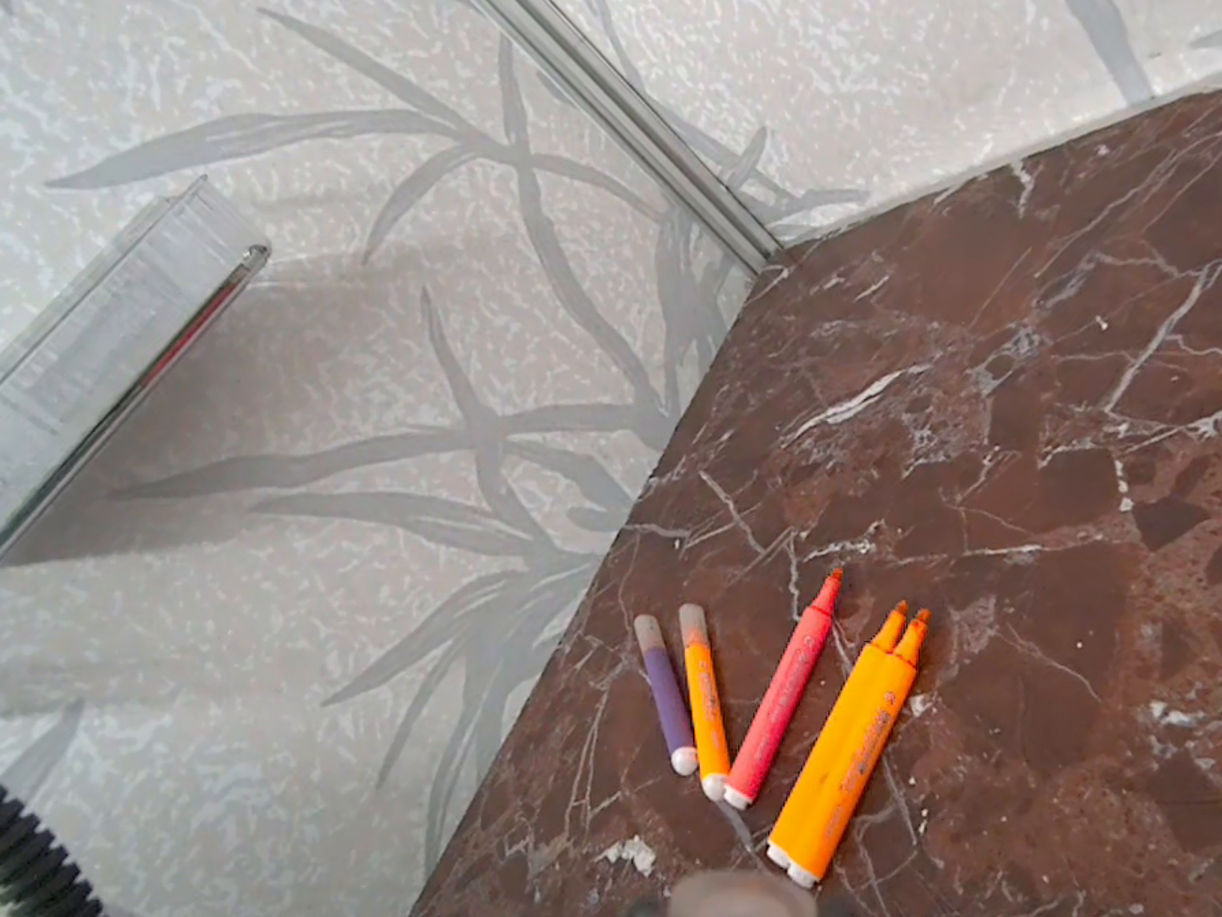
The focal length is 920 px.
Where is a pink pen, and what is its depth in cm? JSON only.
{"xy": [792, 674], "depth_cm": 46.9}
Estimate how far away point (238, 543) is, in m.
0.654
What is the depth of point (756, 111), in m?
0.772
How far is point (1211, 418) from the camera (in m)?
0.383
